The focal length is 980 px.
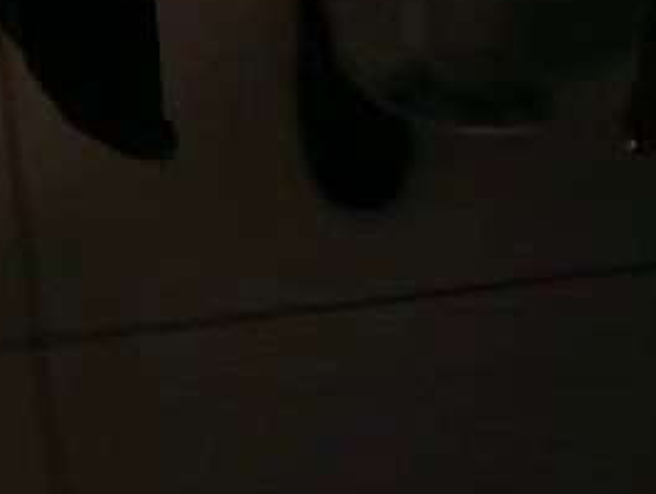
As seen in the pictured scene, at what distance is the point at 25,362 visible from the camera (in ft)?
2.01

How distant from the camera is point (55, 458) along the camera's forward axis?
2.034 feet

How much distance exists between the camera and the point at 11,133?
0.60m

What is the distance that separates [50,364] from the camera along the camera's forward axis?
61.4 cm

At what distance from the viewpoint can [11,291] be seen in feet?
2.00
